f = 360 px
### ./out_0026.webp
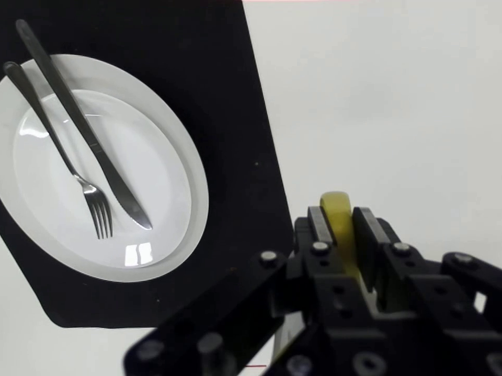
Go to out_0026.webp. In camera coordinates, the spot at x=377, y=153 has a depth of 31.3 cm.
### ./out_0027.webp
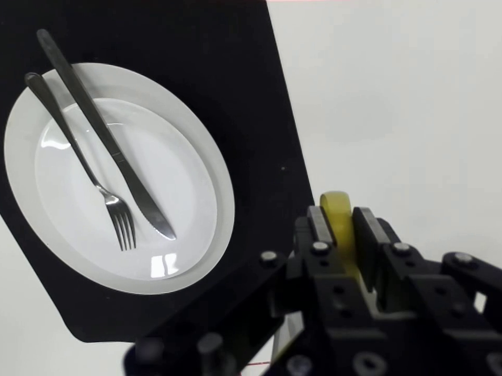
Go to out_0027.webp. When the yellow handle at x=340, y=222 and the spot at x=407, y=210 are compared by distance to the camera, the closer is the yellow handle at x=340, y=222.
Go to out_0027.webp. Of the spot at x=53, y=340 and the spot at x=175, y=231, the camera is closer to the spot at x=175, y=231.
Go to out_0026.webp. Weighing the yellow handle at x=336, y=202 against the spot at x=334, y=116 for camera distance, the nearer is the yellow handle at x=336, y=202.
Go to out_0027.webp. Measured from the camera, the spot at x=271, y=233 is 36.4 cm away.
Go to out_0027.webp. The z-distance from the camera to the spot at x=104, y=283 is 40.8 cm.
